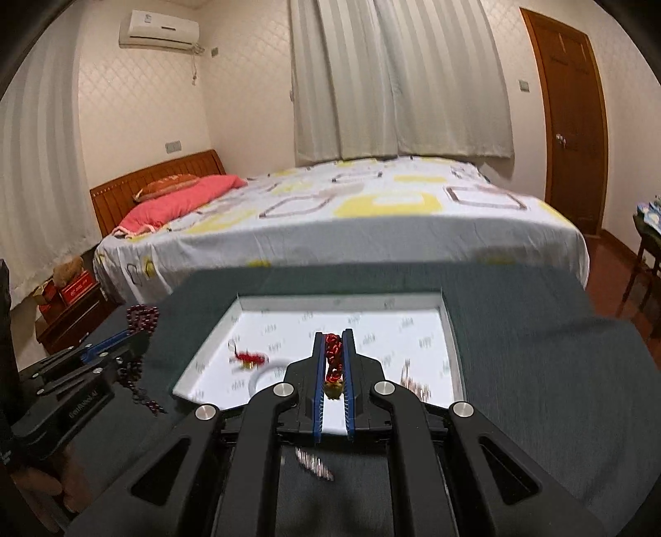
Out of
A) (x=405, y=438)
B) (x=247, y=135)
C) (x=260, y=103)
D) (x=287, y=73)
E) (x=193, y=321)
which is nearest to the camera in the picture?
(x=405, y=438)

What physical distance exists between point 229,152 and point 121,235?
1.370 metres

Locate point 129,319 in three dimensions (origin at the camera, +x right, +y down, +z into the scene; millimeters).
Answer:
(-177, 36, 164)

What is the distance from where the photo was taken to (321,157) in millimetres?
1787

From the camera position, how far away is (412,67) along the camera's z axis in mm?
1234

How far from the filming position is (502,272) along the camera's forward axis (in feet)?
1.344

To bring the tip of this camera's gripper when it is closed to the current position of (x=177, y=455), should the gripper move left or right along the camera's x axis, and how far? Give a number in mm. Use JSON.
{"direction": "left", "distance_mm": 45}

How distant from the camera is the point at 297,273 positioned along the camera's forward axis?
54.9 centimetres

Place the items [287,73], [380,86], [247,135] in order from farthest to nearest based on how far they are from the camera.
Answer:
[247,135] → [287,73] → [380,86]

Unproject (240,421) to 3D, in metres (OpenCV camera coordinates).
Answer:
(-0.030, 0.047, 0.068)

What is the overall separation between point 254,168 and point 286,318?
2036 millimetres

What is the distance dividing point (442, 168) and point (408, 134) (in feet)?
1.833

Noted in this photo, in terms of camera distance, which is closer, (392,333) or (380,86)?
(392,333)

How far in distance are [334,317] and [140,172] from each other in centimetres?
179.9

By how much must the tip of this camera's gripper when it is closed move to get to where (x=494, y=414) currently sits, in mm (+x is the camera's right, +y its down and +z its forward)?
(160, 102, 60)

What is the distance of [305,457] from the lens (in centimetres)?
19.2

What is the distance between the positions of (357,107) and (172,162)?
57.82 inches

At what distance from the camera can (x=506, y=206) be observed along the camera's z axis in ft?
1.647

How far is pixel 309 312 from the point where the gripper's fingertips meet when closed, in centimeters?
26.2

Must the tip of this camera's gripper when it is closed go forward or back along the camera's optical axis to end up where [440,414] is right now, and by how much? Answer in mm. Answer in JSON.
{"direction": "back", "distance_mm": 60}

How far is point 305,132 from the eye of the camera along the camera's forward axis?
1.705 meters

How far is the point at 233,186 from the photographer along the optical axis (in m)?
1.566

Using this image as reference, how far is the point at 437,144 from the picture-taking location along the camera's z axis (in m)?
1.483

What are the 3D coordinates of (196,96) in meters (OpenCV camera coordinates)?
(-1.277, -1.672, 1.639)

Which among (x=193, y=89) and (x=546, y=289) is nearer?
(x=546, y=289)

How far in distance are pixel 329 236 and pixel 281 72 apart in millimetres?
1879

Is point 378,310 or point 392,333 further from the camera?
point 378,310
